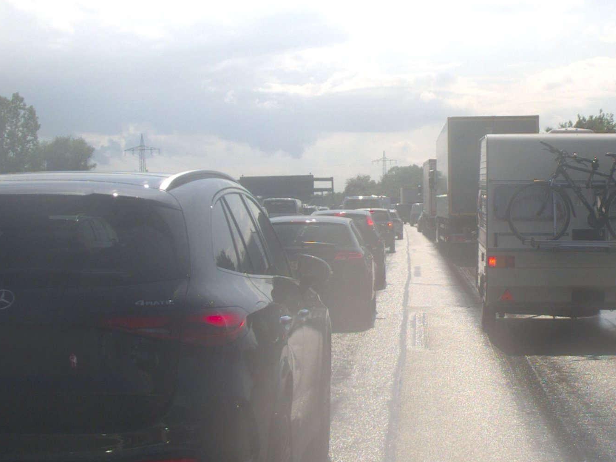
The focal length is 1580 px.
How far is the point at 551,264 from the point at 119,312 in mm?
12777

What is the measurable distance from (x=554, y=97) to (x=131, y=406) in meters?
39.4

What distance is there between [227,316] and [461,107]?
39018 millimetres

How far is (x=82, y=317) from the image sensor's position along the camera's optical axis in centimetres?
545

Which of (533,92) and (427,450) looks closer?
(427,450)

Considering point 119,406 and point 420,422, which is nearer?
point 119,406

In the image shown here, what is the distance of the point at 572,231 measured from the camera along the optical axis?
17769mm

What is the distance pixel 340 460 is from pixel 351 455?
12cm

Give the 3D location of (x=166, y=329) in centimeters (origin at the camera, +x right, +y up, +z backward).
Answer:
(-49, -34, -546)

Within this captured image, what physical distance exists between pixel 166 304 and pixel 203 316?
0.13m

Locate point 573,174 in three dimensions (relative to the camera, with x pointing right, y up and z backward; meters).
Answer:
(3.00, 0.64, -17.87)

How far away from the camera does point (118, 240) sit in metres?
5.47

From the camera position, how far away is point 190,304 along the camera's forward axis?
5517mm

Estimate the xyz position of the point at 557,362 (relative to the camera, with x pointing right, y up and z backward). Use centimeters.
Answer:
(283, -149, -1799)

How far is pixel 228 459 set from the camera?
5.37m

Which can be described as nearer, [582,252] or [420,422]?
[420,422]

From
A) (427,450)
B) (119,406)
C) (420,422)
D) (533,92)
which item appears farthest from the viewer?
(533,92)

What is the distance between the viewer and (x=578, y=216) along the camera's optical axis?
58.6ft

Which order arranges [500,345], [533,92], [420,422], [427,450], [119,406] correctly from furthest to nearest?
[533,92] → [500,345] → [420,422] → [427,450] → [119,406]

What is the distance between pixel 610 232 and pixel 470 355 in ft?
8.87

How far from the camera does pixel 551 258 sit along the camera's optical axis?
17819 mm

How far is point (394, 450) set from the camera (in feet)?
31.8

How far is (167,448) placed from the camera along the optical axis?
5382 millimetres
